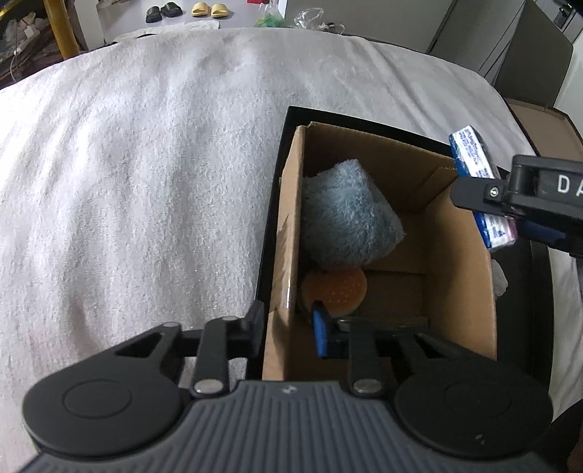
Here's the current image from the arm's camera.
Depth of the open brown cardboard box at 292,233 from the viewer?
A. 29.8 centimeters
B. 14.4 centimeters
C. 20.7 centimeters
B

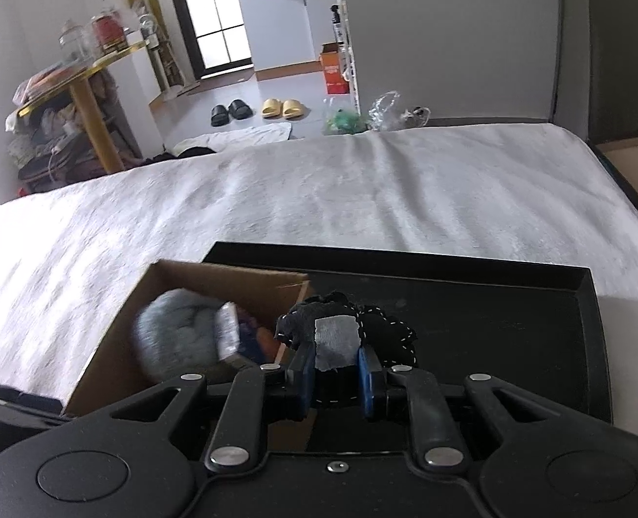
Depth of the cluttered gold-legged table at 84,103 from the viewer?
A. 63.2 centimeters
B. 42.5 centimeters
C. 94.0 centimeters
C

